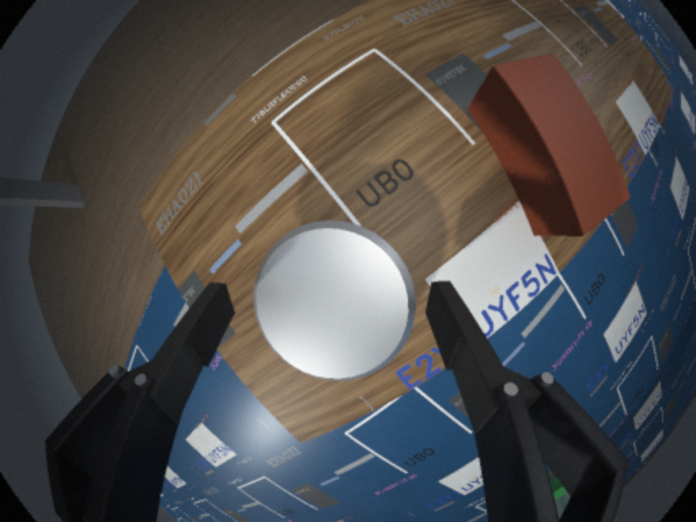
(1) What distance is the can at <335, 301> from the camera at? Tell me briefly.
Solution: 11.9 centimeters, roughly.
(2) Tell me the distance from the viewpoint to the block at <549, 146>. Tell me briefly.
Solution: Looks like 8.2 centimeters.
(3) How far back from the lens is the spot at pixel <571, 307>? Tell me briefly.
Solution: 13.1 centimeters or so.
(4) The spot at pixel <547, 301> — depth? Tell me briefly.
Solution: Estimated at 13.5 centimeters.
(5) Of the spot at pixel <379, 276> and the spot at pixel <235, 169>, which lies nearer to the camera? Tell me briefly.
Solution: The spot at pixel <379, 276>, it seems.
